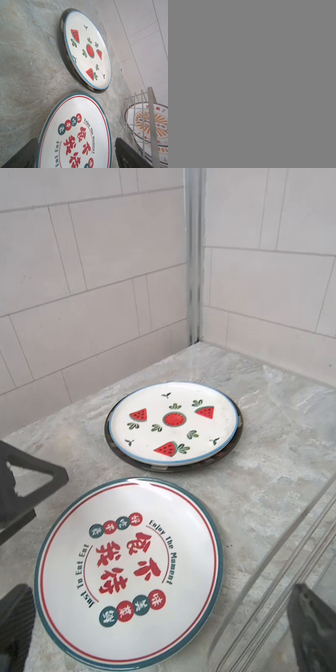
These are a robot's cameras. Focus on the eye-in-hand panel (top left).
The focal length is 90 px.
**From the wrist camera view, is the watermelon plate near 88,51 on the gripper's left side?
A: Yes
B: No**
B

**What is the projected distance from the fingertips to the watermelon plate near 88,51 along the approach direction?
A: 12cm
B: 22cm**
B

